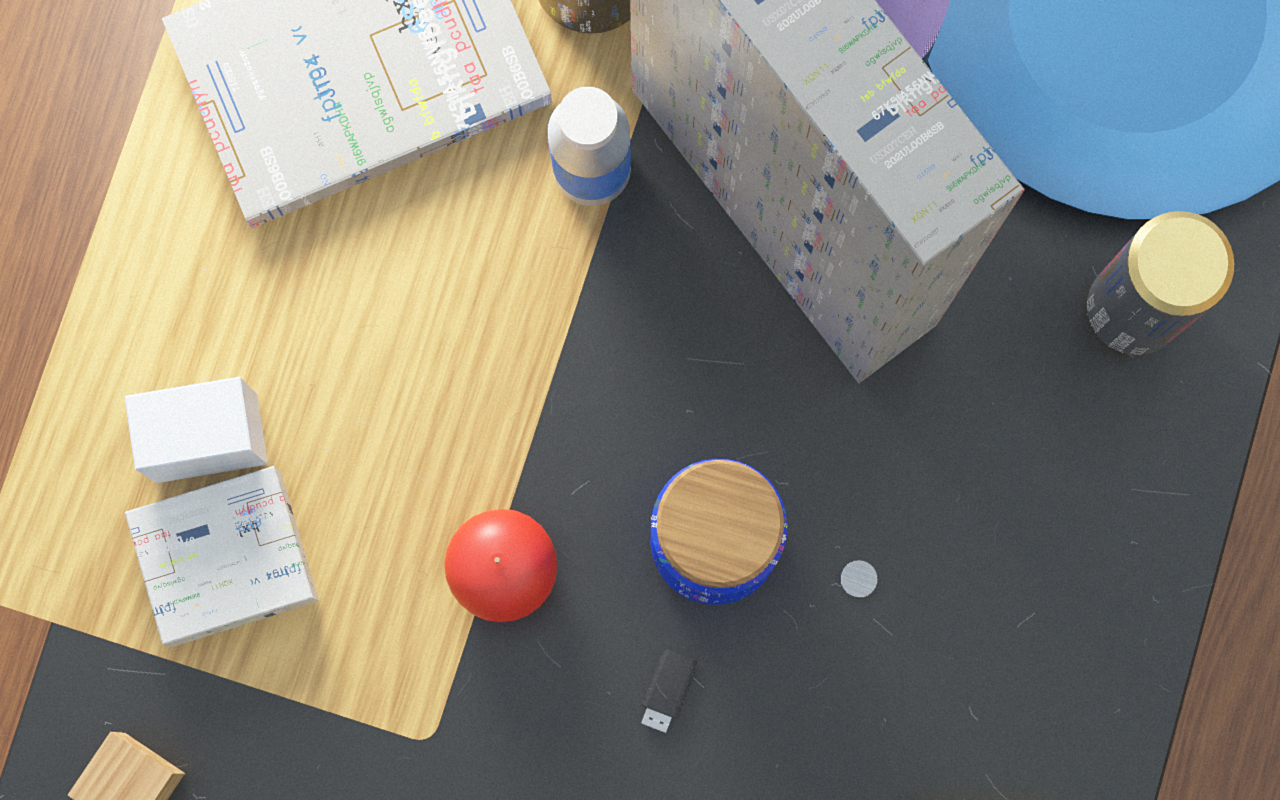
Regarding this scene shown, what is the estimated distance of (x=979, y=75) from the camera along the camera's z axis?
1.47 metres

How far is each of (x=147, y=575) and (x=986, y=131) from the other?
0.51m

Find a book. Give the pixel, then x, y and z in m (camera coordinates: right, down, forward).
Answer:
(347, 87), at (-0.160, -0.171, 1.464)

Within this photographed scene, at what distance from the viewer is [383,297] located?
1469 millimetres

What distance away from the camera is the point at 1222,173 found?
146.2cm

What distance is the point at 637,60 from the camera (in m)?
1.41

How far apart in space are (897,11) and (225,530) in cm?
45.2

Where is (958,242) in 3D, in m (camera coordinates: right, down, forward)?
(0.135, -0.067, 1.138)

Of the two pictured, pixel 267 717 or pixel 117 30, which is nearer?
pixel 267 717

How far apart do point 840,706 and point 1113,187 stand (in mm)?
319

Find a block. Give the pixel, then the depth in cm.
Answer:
(126, 773), 139.5 cm

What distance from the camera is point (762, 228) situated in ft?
4.62

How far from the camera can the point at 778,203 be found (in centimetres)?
132.2

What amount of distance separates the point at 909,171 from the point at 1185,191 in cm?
37.8

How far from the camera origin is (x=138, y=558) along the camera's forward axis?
1.42 meters

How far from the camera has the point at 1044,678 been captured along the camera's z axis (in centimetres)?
144.0

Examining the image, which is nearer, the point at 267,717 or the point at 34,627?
the point at 267,717

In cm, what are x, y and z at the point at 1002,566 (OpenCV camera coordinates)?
(19.6, 9.0, 144.9)

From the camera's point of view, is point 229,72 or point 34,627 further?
point 34,627
